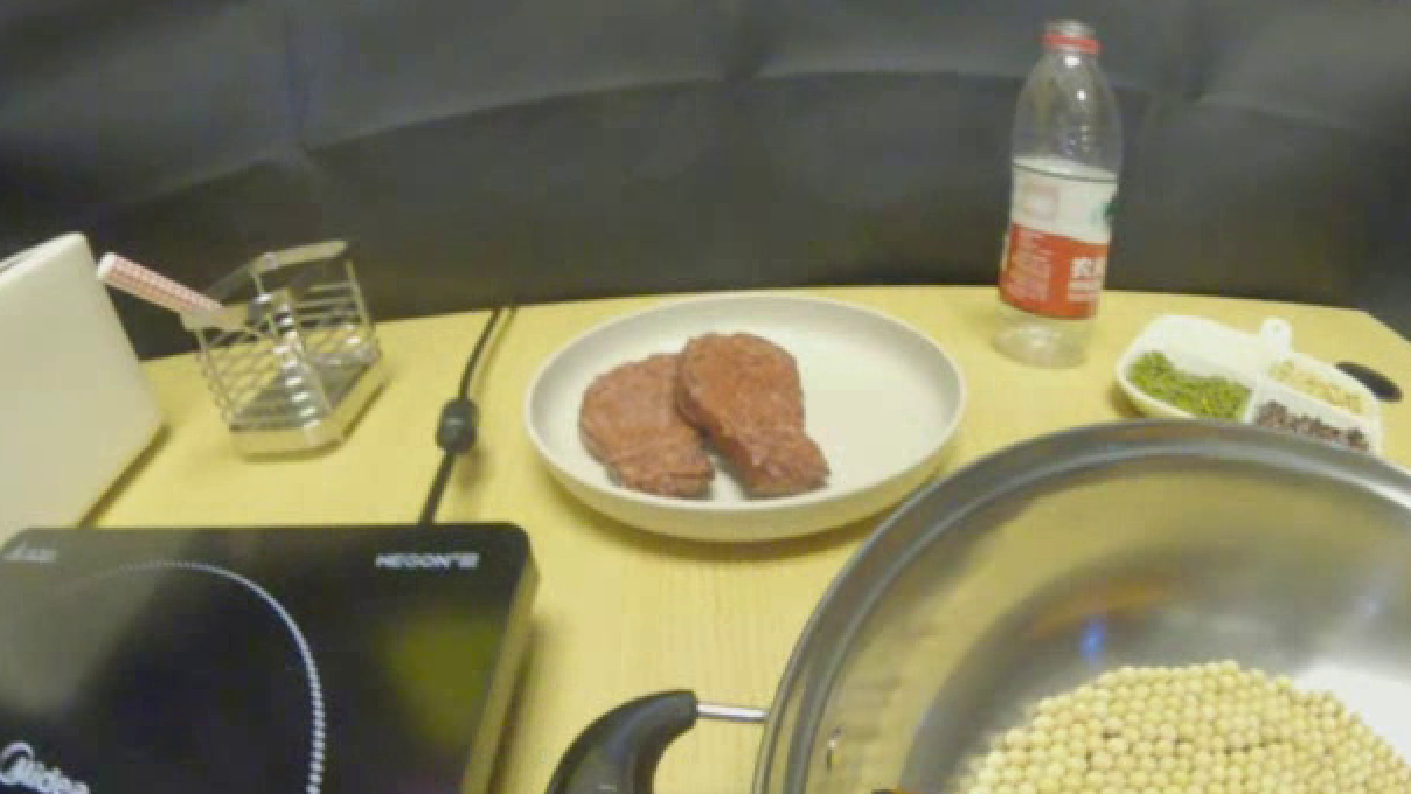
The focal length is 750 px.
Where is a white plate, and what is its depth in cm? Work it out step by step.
Location: (877, 374)
Edge pixels: (526, 418), (958, 418)
Apparent span = 958 - 526 = 432 px
Physical span ~ 21.0 cm
Distance from the camera = focal length * physical span / apparent span = 750 * 21.0 / 432 = 36.5 cm
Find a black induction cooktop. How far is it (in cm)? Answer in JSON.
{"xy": [192, 720], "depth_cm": 16.9}
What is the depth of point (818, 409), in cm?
37.3
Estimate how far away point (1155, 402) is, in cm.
33.5
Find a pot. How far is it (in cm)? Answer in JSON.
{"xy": [1127, 545], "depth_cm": 21.1}
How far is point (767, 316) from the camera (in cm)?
42.6
